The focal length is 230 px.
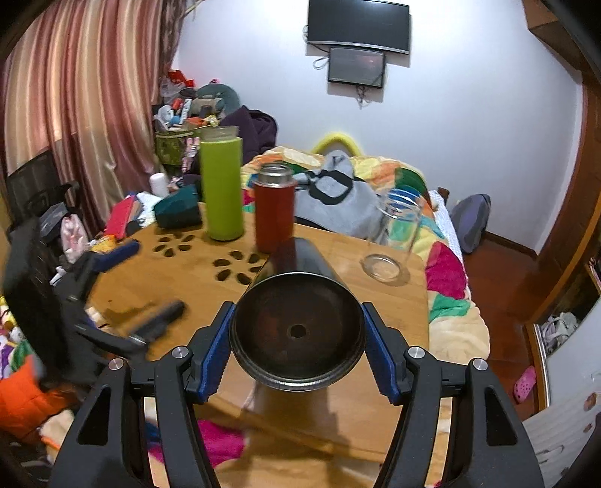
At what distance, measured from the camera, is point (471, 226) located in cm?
132.1

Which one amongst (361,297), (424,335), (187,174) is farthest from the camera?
(187,174)

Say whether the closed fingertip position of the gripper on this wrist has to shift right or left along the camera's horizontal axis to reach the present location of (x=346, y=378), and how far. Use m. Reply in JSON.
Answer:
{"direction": "right", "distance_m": 0.047}

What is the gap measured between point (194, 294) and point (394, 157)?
1746mm

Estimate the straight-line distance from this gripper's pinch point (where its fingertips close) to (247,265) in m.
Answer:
0.208

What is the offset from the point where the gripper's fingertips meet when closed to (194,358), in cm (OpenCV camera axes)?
(-3.8, 0.3, -5.7)

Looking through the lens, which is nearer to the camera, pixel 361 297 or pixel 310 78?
pixel 361 297

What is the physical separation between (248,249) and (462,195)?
73.31 inches

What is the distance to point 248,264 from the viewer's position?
0.327 meters

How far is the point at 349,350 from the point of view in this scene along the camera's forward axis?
0.340 ft

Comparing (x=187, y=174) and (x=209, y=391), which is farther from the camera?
(x=187, y=174)

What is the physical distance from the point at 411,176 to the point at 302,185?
0.497 meters

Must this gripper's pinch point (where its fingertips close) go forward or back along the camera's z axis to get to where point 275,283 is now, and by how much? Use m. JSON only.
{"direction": "back", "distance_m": 0.023}

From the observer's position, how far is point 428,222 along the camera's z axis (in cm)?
65.2

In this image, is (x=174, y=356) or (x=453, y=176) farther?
(x=453, y=176)

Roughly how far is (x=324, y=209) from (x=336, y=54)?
1.435 m

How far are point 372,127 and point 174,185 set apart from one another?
140.7cm

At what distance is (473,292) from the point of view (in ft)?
3.687

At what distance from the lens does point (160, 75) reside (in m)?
1.429

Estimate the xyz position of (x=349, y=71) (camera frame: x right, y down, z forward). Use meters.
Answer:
(0.379, -1.244, 1.242)

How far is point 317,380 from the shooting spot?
0.326 feet

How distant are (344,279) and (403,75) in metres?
1.677

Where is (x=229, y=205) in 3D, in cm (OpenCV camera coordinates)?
(-10.1, -6.7, 34.2)

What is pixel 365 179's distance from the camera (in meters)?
0.924

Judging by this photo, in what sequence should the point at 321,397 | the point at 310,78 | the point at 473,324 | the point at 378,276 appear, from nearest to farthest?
the point at 321,397, the point at 378,276, the point at 473,324, the point at 310,78

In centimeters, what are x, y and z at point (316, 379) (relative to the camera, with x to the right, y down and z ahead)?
(1.0, 6.3, 10.0)

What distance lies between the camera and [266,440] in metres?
0.177
